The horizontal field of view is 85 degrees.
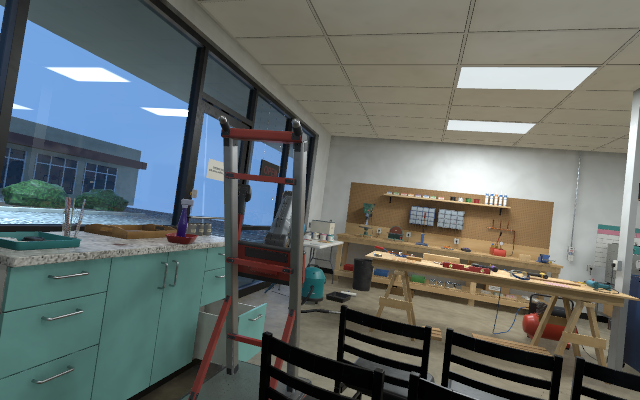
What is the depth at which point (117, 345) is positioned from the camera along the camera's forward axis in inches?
67.76

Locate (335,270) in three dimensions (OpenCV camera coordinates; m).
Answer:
(0.283, 1.286, 6.411)

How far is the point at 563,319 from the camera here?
385.7 centimetres

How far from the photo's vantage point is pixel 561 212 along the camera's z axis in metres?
6.067

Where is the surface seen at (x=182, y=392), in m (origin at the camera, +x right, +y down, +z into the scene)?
(-0.837, 1.172, 2.141)

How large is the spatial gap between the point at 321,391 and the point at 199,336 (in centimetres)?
164.1

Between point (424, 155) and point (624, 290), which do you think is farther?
point (424, 155)

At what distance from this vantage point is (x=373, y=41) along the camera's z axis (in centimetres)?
326.7

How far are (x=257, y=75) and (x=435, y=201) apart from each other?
4.135 metres

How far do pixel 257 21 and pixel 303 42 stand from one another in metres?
0.496

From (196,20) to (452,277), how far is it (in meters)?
3.410

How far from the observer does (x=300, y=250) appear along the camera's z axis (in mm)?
1767

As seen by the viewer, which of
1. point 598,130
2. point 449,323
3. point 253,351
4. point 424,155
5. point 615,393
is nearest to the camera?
point 253,351

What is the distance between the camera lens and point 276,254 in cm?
186.9

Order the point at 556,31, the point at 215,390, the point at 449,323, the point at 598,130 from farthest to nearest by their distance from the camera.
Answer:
1. the point at 598,130
2. the point at 449,323
3. the point at 556,31
4. the point at 215,390

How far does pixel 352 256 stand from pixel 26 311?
603.0cm

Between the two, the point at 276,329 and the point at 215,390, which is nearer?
the point at 215,390

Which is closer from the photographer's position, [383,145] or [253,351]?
[253,351]

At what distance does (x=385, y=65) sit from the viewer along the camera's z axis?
3.727m

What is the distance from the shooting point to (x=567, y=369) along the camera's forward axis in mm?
3387

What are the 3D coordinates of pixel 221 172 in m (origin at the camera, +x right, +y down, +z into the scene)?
(-1.066, -0.298, 3.804)

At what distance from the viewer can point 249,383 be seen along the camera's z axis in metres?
1.973

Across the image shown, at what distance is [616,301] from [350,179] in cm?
466.3
